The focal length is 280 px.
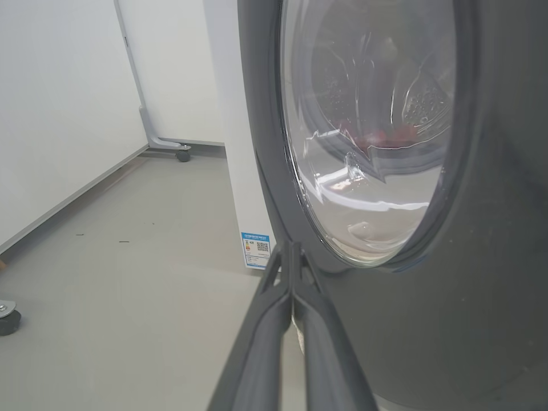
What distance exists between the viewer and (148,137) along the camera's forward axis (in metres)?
1.19

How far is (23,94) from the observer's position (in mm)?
747

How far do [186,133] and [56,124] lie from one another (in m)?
0.43

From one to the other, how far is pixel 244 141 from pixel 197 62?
68.5 cm

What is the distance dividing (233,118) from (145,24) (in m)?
0.80

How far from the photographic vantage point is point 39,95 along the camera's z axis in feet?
2.59

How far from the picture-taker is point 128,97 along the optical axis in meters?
1.08

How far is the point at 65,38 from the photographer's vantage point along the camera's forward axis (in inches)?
33.15

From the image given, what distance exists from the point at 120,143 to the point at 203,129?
0.31m

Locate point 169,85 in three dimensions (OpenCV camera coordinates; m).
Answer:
(-0.387, -0.448, 1.080)

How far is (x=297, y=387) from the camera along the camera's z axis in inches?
16.98

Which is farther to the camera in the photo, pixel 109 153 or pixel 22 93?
pixel 109 153

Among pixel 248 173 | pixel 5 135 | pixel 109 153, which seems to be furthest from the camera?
pixel 109 153

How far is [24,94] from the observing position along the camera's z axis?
747mm

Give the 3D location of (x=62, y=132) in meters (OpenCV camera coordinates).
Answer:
(-0.635, -0.221, 0.863)

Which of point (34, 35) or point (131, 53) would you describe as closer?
point (34, 35)

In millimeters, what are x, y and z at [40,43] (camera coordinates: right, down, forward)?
(-635, -441, 775)

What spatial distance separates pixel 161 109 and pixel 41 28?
42.5 centimetres

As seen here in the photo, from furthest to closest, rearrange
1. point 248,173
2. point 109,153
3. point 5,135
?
point 109,153 > point 5,135 > point 248,173

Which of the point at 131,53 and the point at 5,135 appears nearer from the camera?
the point at 5,135

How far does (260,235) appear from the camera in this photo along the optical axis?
588 millimetres

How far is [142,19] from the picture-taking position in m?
0.99

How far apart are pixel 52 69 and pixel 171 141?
43.6cm
